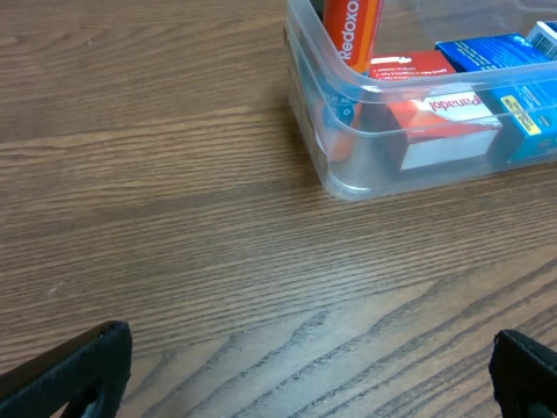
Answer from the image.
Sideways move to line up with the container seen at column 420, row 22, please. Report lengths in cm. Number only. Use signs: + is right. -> 11.1
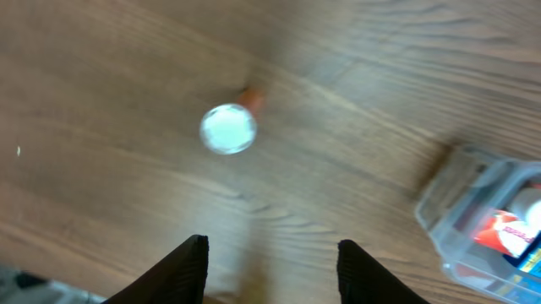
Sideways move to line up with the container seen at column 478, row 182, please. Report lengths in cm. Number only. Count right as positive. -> 19.8
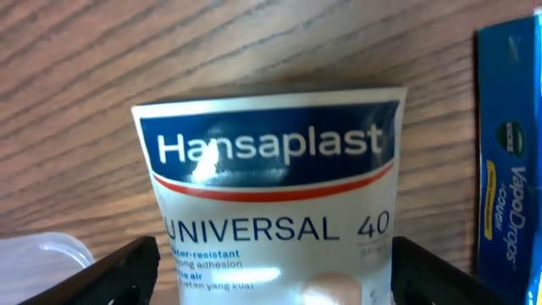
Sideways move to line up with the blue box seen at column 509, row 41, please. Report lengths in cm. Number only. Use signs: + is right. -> 7.2
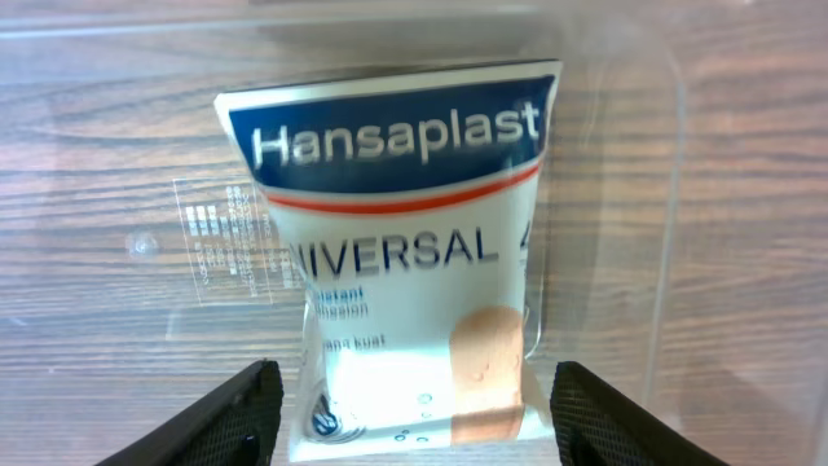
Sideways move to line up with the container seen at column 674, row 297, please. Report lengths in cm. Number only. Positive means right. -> 9.6
